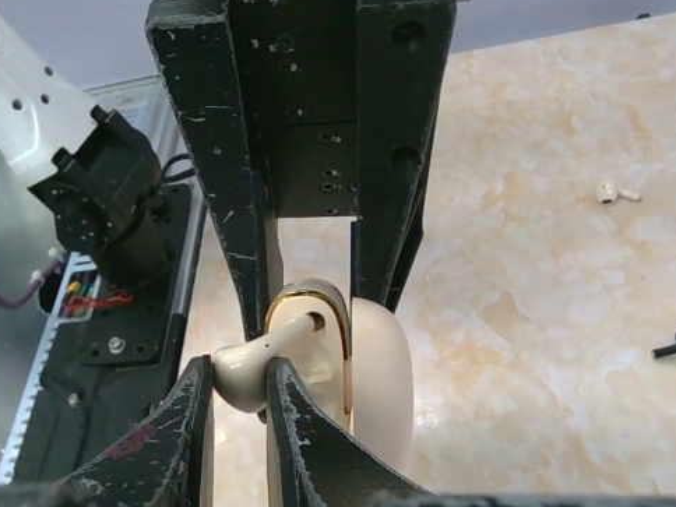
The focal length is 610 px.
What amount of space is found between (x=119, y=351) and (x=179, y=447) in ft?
1.35

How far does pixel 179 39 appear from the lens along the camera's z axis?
0.14 m

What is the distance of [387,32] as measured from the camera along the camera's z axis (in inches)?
5.64

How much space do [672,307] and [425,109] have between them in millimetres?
344

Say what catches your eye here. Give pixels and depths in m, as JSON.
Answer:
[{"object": "earbud", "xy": [245, 363], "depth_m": 0.139}]

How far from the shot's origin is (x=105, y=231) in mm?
431

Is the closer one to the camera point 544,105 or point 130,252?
point 130,252

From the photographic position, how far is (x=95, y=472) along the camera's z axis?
75 millimetres

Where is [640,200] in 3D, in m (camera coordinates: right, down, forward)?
(0.225, -0.039, 0.488)

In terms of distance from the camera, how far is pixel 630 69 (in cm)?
58.7

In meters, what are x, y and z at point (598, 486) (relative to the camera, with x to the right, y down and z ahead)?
(0.149, 0.135, 0.361)

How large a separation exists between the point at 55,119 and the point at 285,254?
0.697 feet

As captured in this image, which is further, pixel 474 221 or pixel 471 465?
pixel 474 221

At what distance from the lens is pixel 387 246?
16.9 cm

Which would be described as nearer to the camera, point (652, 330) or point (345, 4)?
point (345, 4)

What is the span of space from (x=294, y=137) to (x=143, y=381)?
1.073 feet

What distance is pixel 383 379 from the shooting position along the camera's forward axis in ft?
0.49

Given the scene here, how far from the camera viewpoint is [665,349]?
402 millimetres
